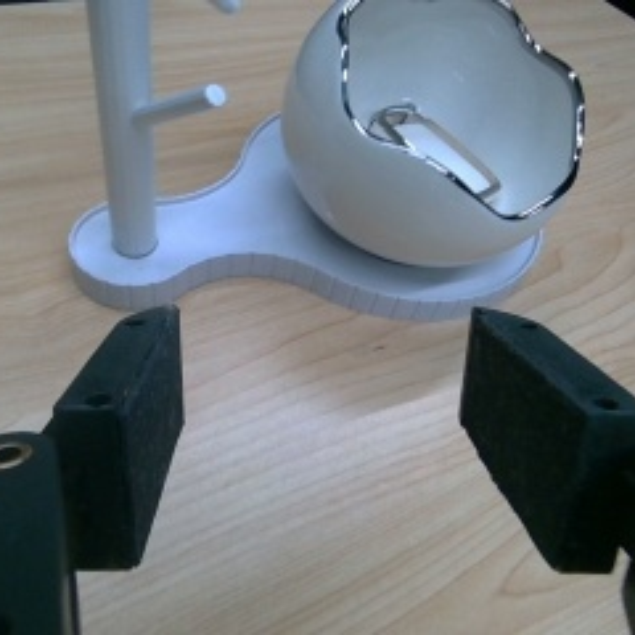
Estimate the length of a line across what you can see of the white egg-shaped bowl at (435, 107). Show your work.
True size ≈ 13.4 cm
Edge pixels: (284, 133), (580, 133)
Apparent size = 580 - 284 = 296 px
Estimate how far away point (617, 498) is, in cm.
7.2
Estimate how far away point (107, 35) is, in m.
0.183
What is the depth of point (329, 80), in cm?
21.8
